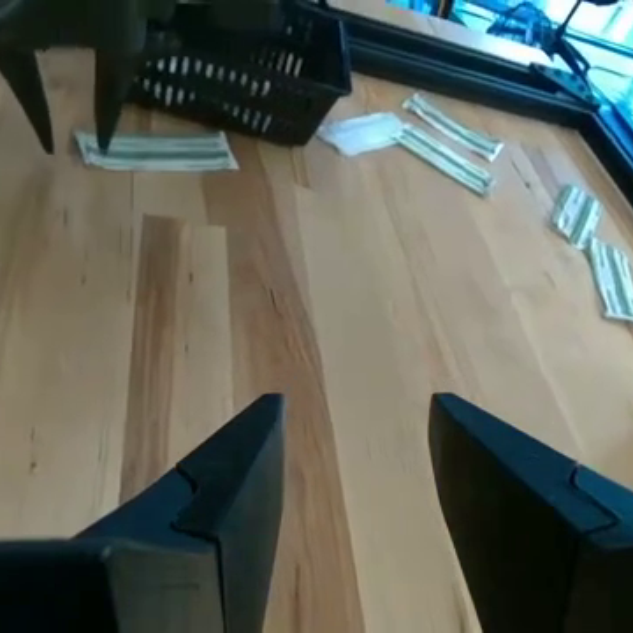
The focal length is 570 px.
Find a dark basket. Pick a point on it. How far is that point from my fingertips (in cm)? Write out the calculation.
Where the fingertips would meet: pixel (368, 414), depth ≈ 10.9 cm
Dark basket: pixel (259, 85), depth ≈ 33.9 cm
Ahead = object depth - fingertip depth = 33.9 - 10.9 = 23.0 cm
Right of the fingertips ≈ -4.3 cm
Down from the fingertips ≈ -15.7 cm
Straight-line distance = √(ahead² + right² + down²) = √(23.0² + (-4.3)² + (-15.7)²) = 28.2 cm
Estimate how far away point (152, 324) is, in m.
0.258
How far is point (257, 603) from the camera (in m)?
0.080
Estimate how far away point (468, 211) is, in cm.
40.4
